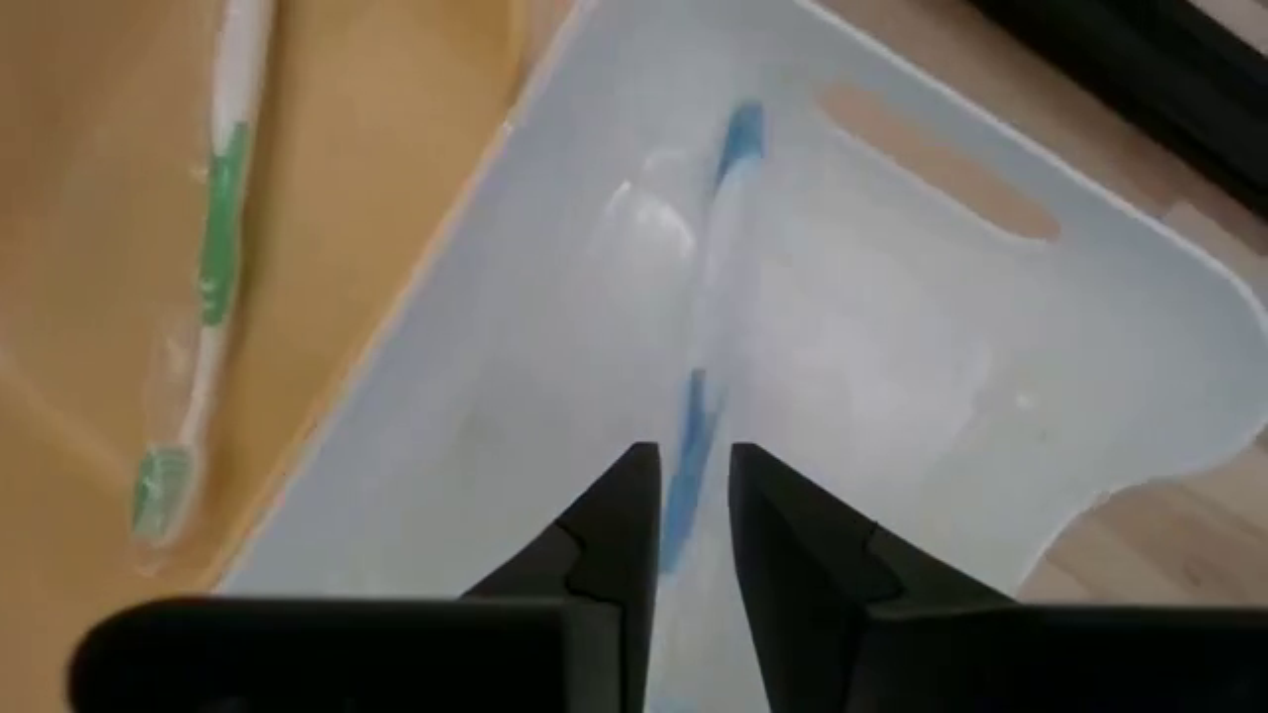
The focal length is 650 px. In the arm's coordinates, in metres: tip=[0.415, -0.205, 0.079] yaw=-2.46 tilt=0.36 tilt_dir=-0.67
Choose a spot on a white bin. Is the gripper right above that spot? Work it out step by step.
White bin: pixel (932, 339)
Where the gripper would land: (693, 422)
Gap right in the image ~ 0.068 m
Gap up in the image ~ 0.023 m
Image right, in the arm's axes = (cos(yaw), sin(yaw)) = (cos(-2.46), sin(-2.46)) = (-0.777, -0.630)
Image up, in the arm's axes = (-sin(yaw), cos(yaw)) = (0.630, -0.777)
Move = gap right * image right + gap up * image up = 0.068 * (-0.777, -0.630) + 0.023 * (0.630, -0.777) = (-0.038, -0.061) m
Goal = tip + move = (0.415, -0.205) + (-0.038, -0.061) = (0.377, -0.266) m
Distance to move = sqrt((-0.038)**2 + (-0.061)**2) = 0.072 m
Lined up (within 0.02 m)? 0.072 >= 0.02, so no
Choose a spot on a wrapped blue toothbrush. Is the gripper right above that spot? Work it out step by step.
Wrapped blue toothbrush: pixel (708, 315)
Where the gripper would land: (693, 422)
Gap right in the image ~ 0.004 m
Gap up in the image ~ 0.030 m
Image right, in the arm's axes = (cos(yaw), sin(yaw)) = (cos(-2.46), sin(-2.46)) = (-0.777, -0.630)
Image up, in the arm's axes = (-sin(yaw), cos(yaw)) = (0.630, -0.777)
Move = gap right * image right + gap up * image up = 0.004 * (-0.777, -0.630) + 0.030 * (0.630, -0.777) = (0.016, -0.026) m
Goal = tip + move = (0.415, -0.205) + (0.016, -0.026) = (0.431, -0.231) m
Distance to move = sqrt(0.016**2 + (-0.026)**2) = 0.031 m
Lined up (within 0.02 m)? 0.031 >= 0.02, so no
